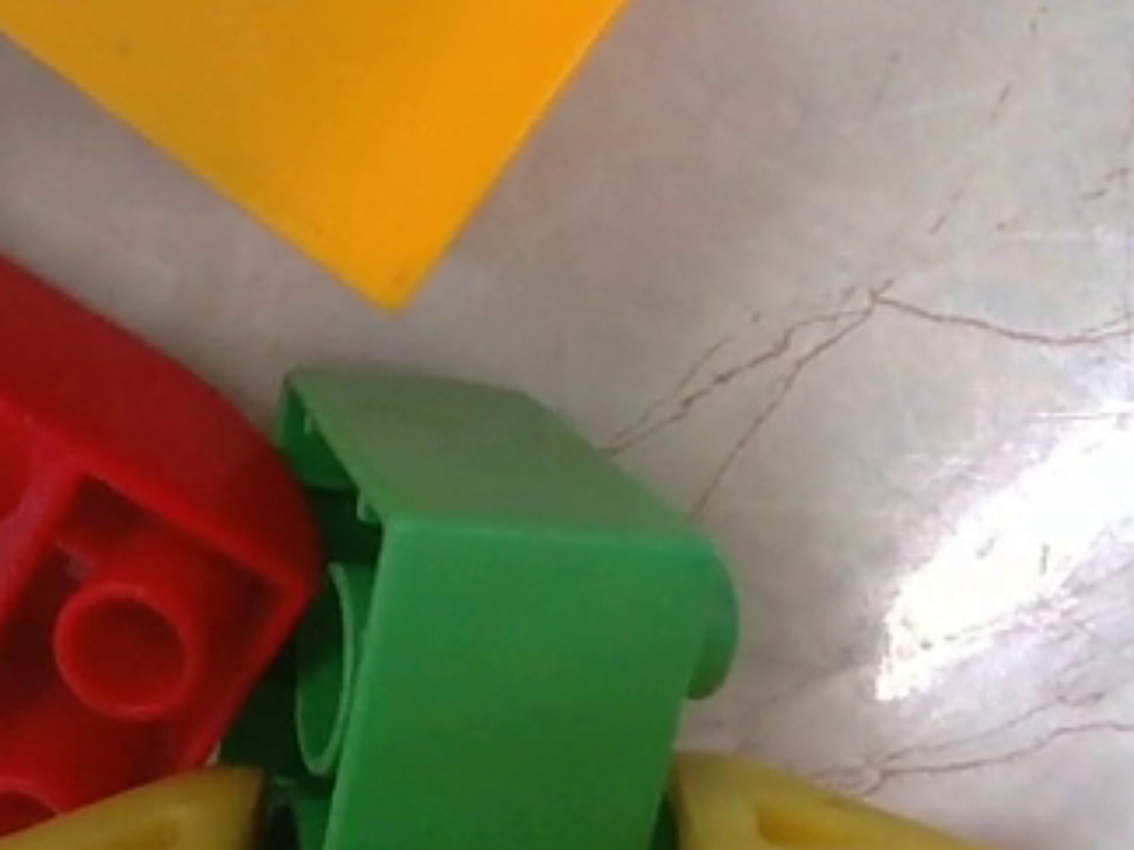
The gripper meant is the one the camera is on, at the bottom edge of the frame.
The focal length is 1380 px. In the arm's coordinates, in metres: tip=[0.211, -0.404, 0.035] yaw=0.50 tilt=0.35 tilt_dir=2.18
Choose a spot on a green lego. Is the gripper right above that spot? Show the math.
Green lego: pixel (491, 631)
Spot straight below the gripper: (464, 839)
Error right in the picture ≈ 0.003 m
Error up in the picture ≈ 0.021 m
Picture right, in the arm's axes = (cos(yaw), sin(yaw)) = (cos(0.50), sin(0.50)) = (0.878, 0.479)
Picture up, in the arm's axes = (-sin(yaw), cos(yaw)) = (-0.479, 0.878)
Move = error right × picture right + error up × picture up = 0.003 × (0.878, 0.479) + 0.021 × (-0.479, 0.878) = (-0.007, 0.020) m
Target = tip + move = (0.211, -0.404) + (-0.007, 0.020) = (0.204, -0.384) m
Distance to move = √((-0.007)² + 0.020²) = 0.021 m
Lined up (within 0.02 m)? 0.021 ≥ 0.02, so no
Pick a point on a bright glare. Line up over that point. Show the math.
Bright glare: pixel (1086, 494)
Spot straight below the gripper: (464, 839)
Error right in the picture ≈ 0.047 m
Error up in the picture ≈ 0.021 m
Picture right, in the arm's axes = (cos(yaw), sin(yaw)) = (cos(0.50), sin(0.50)) = (0.878, 0.479)
Picture up, in the arm's axes = (-sin(yaw), cos(yaw)) = (-0.479, 0.878)
Move = error right × picture right + error up × picture up = 0.047 × (0.878, 0.479) + 0.021 × (-0.479, 0.878) = (0.031, 0.041) m
Target = tip + move = (0.211, -0.404) + (0.031, 0.041) = (0.242, -0.363) m
Distance to move = √(0.031² + 0.041²) = 0.051 m
Already lined up (within 0.02 m)? 0.051 ≥ 0.02, so no
